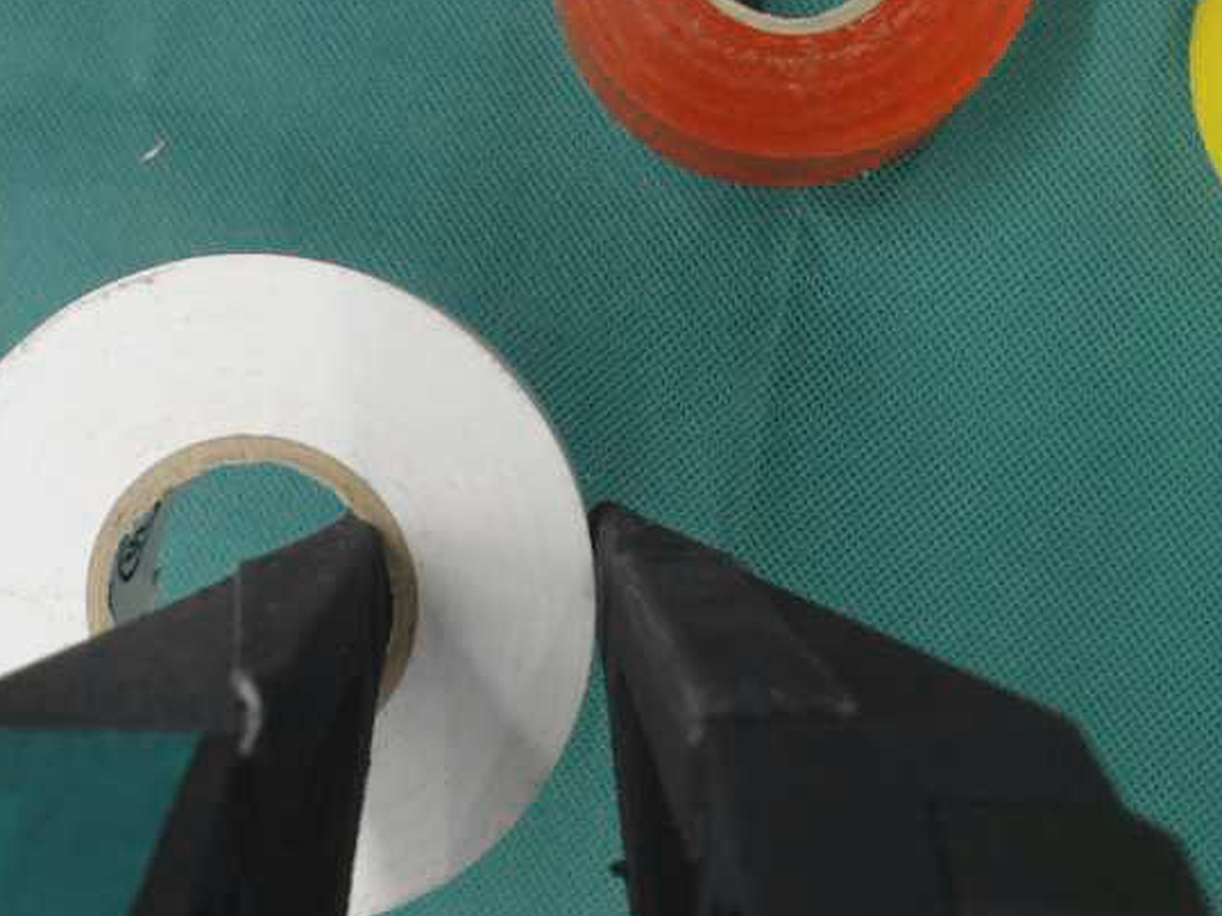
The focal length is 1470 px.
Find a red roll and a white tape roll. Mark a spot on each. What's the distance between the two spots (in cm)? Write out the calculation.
Red roll: at (751, 96), depth: about 21.8 cm
White tape roll: at (196, 363), depth: about 14.1 cm
Gap across the image: about 8.1 cm
Depth gap = 21.8 - 14.1 = 7.7 cm
Straight-line distance = sqrt(gap across the image^2 + depth gap^2) = sqrt(8.1^2 + 7.7^2) = 11.2 cm
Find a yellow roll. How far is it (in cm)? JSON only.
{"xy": [1220, 10], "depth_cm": 22.4}
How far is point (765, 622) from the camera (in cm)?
11.2
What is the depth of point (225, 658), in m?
0.10
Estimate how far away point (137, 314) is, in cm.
14.0
